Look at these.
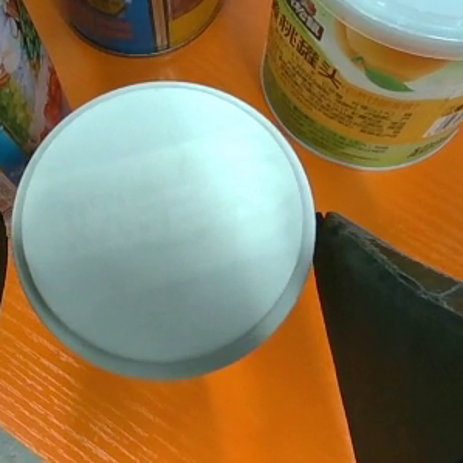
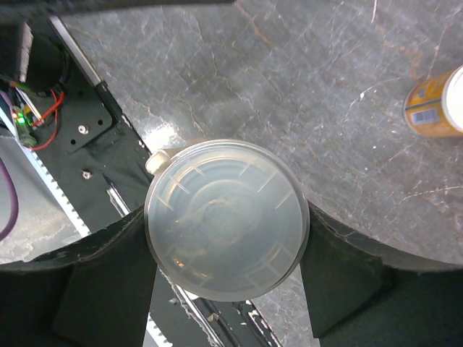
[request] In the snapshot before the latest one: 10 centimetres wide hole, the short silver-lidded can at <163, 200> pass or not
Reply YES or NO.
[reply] YES
